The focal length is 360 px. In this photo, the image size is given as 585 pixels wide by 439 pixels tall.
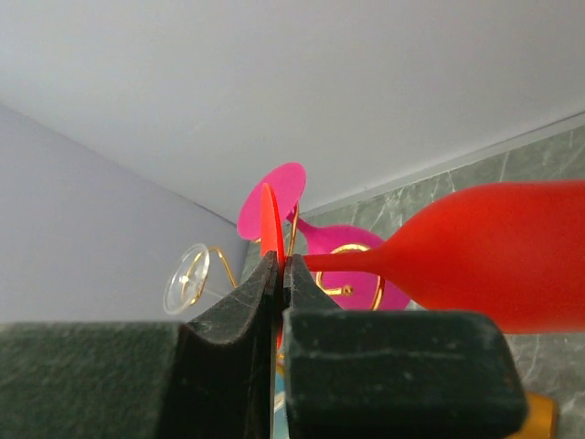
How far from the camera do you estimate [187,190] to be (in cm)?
83.7

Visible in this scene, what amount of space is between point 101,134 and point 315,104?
0.432 m

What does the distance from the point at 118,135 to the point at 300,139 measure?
0.356 meters

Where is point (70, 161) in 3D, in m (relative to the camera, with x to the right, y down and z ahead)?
(-0.452, -0.110, 0.704)

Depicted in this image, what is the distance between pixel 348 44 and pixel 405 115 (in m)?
0.154

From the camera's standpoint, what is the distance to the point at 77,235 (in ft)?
2.230

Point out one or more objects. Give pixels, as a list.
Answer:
- clear glass [187, 277]
- red glass [494, 257]
- magenta glass [285, 187]

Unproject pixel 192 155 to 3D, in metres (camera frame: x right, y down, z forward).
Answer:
(-0.214, -0.122, 0.718)

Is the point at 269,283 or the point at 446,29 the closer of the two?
the point at 269,283

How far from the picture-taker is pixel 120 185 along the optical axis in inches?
30.10

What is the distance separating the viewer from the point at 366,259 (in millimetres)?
174

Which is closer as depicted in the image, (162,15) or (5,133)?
(162,15)

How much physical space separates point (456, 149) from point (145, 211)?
641 mm

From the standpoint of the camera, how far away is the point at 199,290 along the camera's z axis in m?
0.316

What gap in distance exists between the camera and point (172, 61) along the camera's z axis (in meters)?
0.522

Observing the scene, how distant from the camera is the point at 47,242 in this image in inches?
25.23

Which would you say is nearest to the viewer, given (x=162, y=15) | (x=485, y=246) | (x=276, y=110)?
(x=485, y=246)

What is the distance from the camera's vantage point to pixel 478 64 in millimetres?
460
